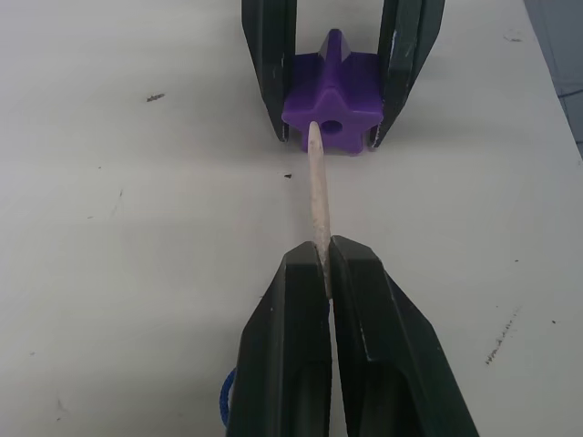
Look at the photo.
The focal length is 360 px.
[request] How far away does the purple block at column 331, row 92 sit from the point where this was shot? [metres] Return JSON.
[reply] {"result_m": 0.106}
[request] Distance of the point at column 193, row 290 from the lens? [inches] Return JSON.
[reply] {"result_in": 4.3}
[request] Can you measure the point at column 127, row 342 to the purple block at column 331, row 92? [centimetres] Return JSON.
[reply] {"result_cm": 9.4}
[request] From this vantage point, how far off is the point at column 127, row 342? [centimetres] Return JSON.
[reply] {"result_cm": 10.3}
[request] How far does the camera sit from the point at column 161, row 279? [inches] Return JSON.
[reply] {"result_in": 4.4}
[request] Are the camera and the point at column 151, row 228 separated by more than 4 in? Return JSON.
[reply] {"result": true}
